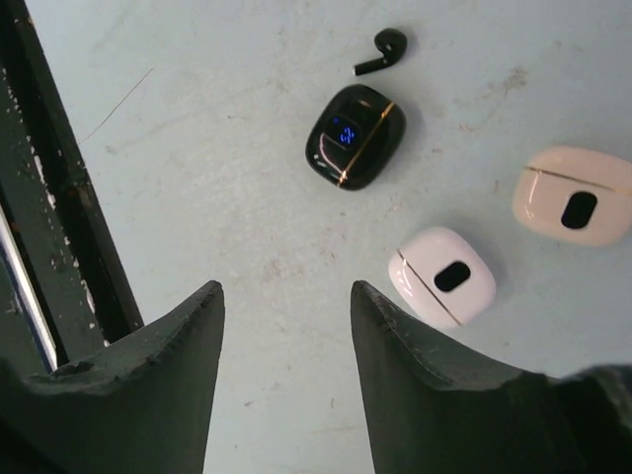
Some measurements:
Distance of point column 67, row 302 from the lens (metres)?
The camera is 0.301 metres from point column 67, row 302.

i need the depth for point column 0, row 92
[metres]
It's about 0.284 metres away.

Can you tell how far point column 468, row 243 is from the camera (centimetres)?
Looks like 24.3 centimetres.

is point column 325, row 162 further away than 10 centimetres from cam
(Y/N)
Y

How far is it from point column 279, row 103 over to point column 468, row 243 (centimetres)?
Estimated: 13.5 centimetres.

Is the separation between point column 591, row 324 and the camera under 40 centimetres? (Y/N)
Y

